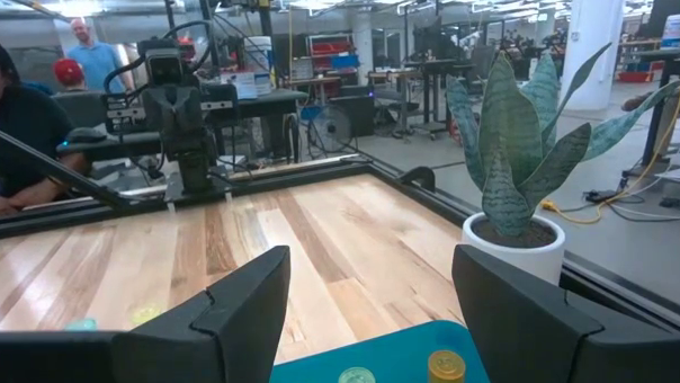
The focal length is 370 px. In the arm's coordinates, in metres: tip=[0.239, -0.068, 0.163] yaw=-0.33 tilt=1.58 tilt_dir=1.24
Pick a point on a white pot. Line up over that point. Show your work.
White pot: at (537, 260)
Going straight down, the gripper lands: below the picture
Offset right in the picture ≈ 0.167 m
Offset up in the picture ≈ 0.192 m
Picture right, in the arm's axes = (cos(yaw), sin(yaw)) = (cos(-0.33), sin(-0.33)) = (0.946, -0.324)
Picture up, in the arm's axes = (-sin(yaw), cos(yaw)) = (0.324, 0.946)
Move = offset right × picture right + offset up × picture up = 0.167 × (0.946, -0.324) + 0.192 × (0.324, 0.946) = (0.220, 0.128) m
Target = tip + move = (0.239, -0.068) + (0.220, 0.128) = (0.459, 0.060) m
Distance to move = √(0.220² + 0.128²) = 0.255 m
Lined up before the move (within 0.02 m)? 0.255 ≥ 0.02, so no
